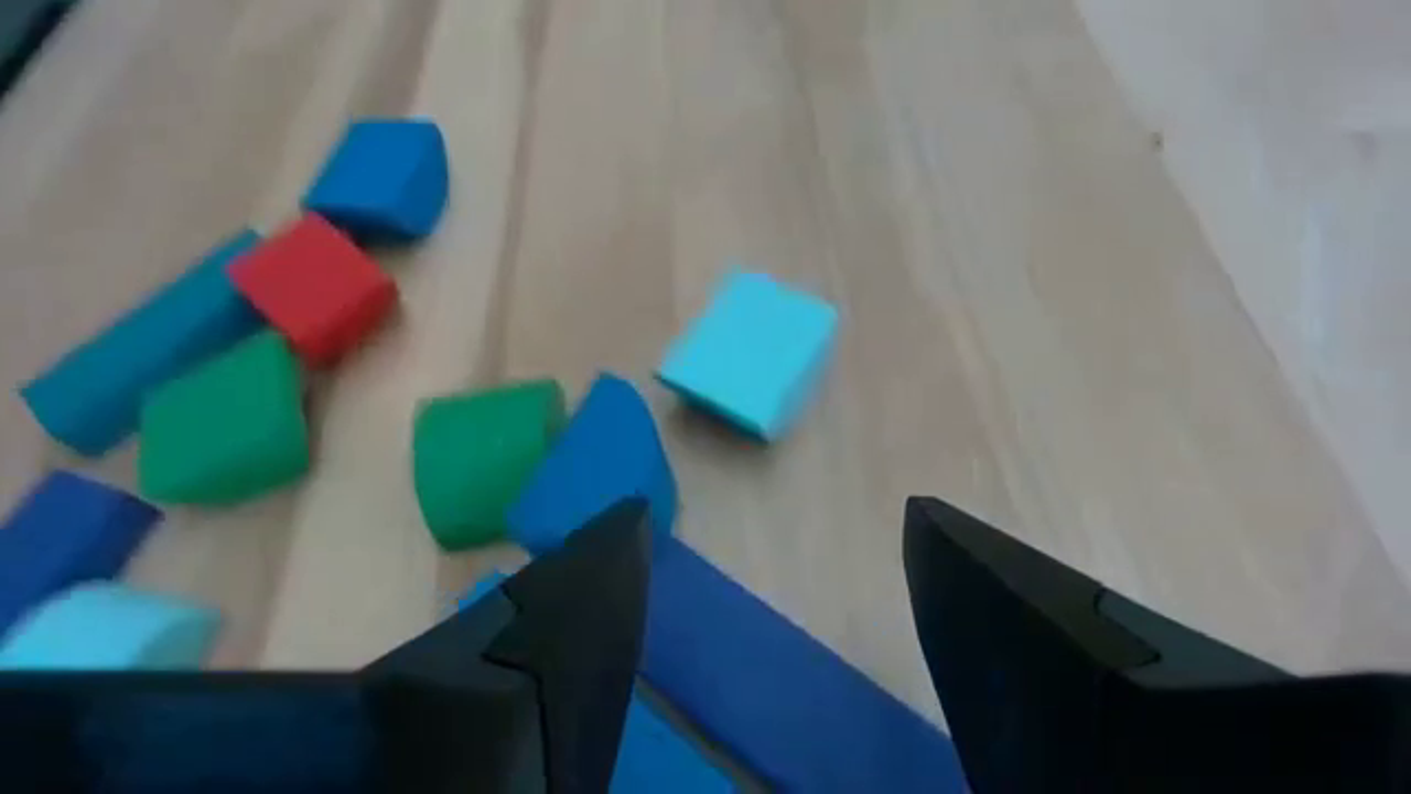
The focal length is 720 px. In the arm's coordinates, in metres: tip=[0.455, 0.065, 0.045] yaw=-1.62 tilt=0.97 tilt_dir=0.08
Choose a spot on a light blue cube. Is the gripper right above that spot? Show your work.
Light blue cube: at (750, 351)
Spot straight below the gripper: (799, 619)
Gap right in the image ≈ -0.006 m
Gap up in the image ≈ 0.056 m
Image right, in the arm's axes = (cos(yaw), sin(yaw)) = (cos(-1.62), sin(-1.62)) = (-0.049, -0.999)
Image up, in the arm's axes = (-sin(yaw), cos(yaw)) = (0.999, -0.049)
Move = gap right · image right + gap up · image up = -0.006 · (-0.049, -0.999) + 0.056 · (0.999, -0.049) = (0.056, 0.003) m
Goal = tip + move = (0.455, 0.065) + (0.056, 0.003) = (0.511, 0.068) m
Distance to move = √(0.056² + 0.003²) = 0.056 m
Lined up (within 0.02 m)? 0.056 ≥ 0.02, so no
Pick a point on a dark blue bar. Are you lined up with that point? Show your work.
Dark blue bar: at (759, 676)
Spot straight below the gripper: (799, 619)
Gap right in the image ≈ -0.007 m
Gap up in the image ≈ -0.014 m
Image right, in the arm's axes = (cos(yaw), sin(yaw)) = (cos(-1.62), sin(-1.62)) = (-0.049, -0.999)
Image up, in the arm's axes = (-sin(yaw), cos(yaw)) = (0.999, -0.049)
Move = gap right · image right + gap up · image up = -0.007 · (-0.049, -0.999) + (-0.014) · (0.999, -0.049) = (-0.014, 0.008) m
Goal = tip + move = (0.455, 0.065) + (-0.014, 0.008) = (0.441, 0.073) m
Distance to move = √((-0.014)² + 0.008²) = 0.016 m
Lined up (within 0.02 m)? 0.016 < 0.02, so yes
